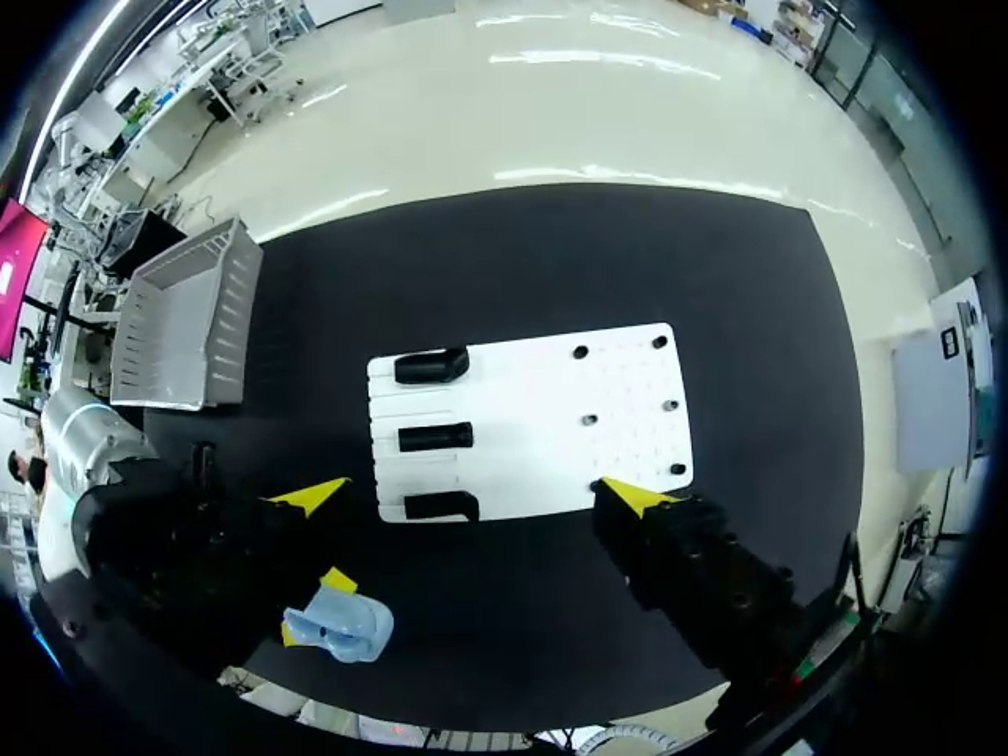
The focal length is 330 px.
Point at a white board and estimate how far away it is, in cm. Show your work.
Position in the image: (552, 402)
Endpoints: (518, 339), (539, 516)
Span in the image = sqrt((539 - 518)**2 + (516 - 339)**2) = 178 px
Real span ~ 15.9 cm
Depth = focal length * real span / span in the image = 330 * 15.9 / 178 = 29.5 cm
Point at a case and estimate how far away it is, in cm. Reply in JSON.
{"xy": [339, 629], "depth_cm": 8.7}
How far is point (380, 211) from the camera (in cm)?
35.6
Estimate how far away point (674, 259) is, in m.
0.31
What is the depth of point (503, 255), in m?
0.33
